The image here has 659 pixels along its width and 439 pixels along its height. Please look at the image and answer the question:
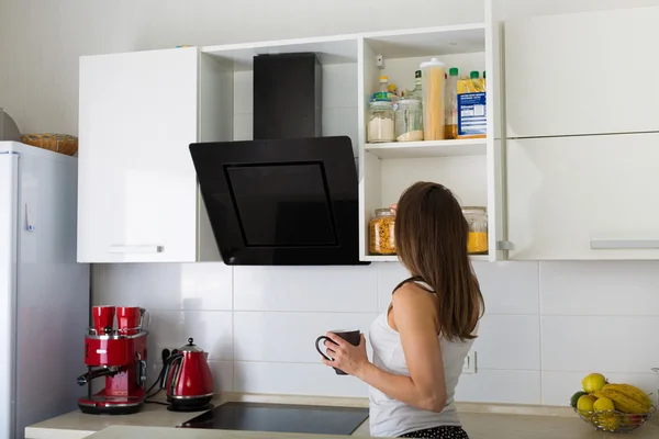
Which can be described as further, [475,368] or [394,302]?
[475,368]

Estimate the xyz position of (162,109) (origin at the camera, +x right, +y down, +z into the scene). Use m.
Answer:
(-0.57, -0.37, 2.57)

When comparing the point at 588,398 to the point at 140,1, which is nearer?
the point at 588,398

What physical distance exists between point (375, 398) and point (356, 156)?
1039 mm

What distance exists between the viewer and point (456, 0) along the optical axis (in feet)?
8.73

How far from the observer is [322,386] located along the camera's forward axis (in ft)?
8.96

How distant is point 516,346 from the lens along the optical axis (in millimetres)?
2551

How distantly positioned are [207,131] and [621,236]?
1375mm

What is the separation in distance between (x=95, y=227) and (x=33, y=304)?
1.07ft

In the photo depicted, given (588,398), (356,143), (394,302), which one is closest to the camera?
(394,302)

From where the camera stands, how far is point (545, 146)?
7.44 feet

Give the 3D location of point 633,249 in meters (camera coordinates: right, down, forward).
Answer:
(0.88, 0.09, 2.20)

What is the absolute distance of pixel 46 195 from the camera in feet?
8.72

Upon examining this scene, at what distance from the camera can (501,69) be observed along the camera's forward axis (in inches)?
91.3

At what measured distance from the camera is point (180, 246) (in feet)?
8.34

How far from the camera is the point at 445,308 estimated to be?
1749 millimetres

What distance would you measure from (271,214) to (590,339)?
1.13 metres

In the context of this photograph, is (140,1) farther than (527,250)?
Yes

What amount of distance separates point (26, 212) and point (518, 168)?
1.60 m

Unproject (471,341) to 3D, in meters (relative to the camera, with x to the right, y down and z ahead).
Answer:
(0.34, 0.30, 1.84)

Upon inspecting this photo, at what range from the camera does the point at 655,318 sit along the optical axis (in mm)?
2455

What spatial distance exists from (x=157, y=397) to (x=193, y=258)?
644 millimetres

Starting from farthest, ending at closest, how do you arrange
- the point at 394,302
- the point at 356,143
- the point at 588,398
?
1. the point at 356,143
2. the point at 588,398
3. the point at 394,302
